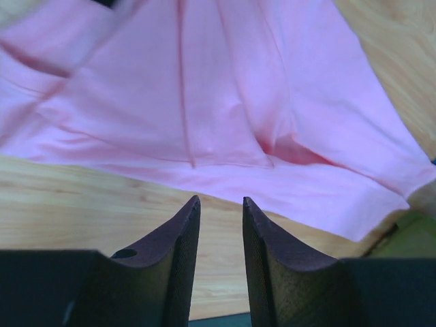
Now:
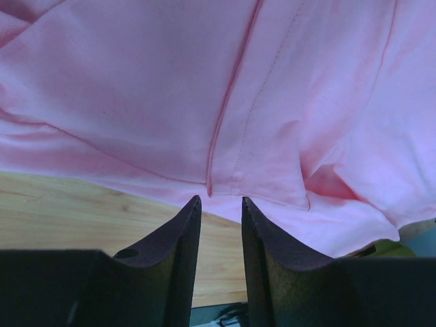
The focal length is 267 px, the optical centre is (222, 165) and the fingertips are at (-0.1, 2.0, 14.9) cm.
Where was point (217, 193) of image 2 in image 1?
[198, 164]
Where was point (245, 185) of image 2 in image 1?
[217, 156]
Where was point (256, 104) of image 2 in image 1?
[206, 95]
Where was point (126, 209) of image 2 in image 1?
[144, 199]
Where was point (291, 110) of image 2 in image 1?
[232, 94]
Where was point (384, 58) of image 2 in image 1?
[278, 48]
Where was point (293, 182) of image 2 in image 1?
[252, 147]
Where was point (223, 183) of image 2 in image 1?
[200, 157]
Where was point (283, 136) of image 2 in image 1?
[232, 116]
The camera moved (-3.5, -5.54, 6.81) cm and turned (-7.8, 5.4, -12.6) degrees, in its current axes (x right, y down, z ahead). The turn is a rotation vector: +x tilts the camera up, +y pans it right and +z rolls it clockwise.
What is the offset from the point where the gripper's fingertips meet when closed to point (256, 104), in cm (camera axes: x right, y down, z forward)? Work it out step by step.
Match in image 1: (206, 95)
Lens distortion: small
Corrected for the turn = (206, 95) rotated by (7.8, -5.4, 12.6) degrees = (200, 49)
Shift in x = 200 − 256 = -56 px
Pixels from centre = 200 − 222 = -22 px
Depth = (focal length × move right − pixels from centre × move ahead) / shift = (267 × (-3.5) − (-22) × 6.81) / (-56) = (-934.5 − (-149.82)) / (-56) = -784.68 / (-56) = 14.0 cm
Right of the camera = (x − centre x) × depth / focal length = (256 − 222) × 14.0 / 267 = 1.8 cm
Down from the camera = (y − centre y) × depth / focal length = (104 − 165) × 14.0 / 267 = -3.2 cm
Offset = (right, down, depth) − fingertips = (1.8, -3.2, 14.0) − (-0.1, 2.0, 14.9) = (1.9, -5.2, -0.9) cm
Between the fingers? no
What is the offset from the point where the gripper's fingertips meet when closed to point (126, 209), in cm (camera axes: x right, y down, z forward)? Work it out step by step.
Match in image 1: (144, 199)
Lens distortion: small
Corrected for the turn = (144, 199) rotated by (7.8, -5.4, 12.6) degrees = (115, 142)
Shift in y = 142 − 209 = -67 px
Pixels from centre = 142 − 165 = -23 px
Depth = (focal length × move down − pixels from centre × move ahead) / shift = (267 × (-5.54) − (-23) × 6.81) / (-67) = (-1479.18 − (-156.63)) / (-67) = -1322.55 / (-67) = 19.7 cm
Right of the camera = (x − centre x) × depth / focal length = (126 − 222) × 19.7 / 267 = -7.1 cm
Down from the camera = (y − centre y) × depth / focal length = (209 − 165) × 19.7 / 267 = 3.2 cm
Offset = (right, down, depth) − fingertips = (-7.1, 3.2, 19.7) − (-0.1, 2.0, 14.9) = (-7.0, 1.2, 4.8) cm
Between the fingers? no
